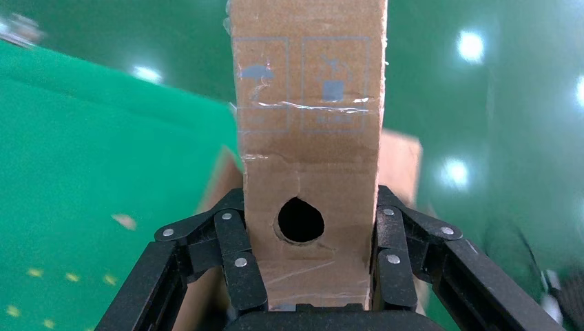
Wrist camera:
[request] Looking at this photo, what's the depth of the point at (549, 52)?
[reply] 62.3 centimetres
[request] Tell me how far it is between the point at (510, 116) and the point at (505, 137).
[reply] 4.6 centimetres
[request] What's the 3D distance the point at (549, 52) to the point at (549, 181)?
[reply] 27.6 centimetres
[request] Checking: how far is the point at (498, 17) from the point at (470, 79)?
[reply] 16.3 centimetres
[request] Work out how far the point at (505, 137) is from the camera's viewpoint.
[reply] 58.0 centimetres
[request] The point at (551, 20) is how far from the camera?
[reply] 63.5 centimetres
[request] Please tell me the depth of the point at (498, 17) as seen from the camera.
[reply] 62.3 centimetres
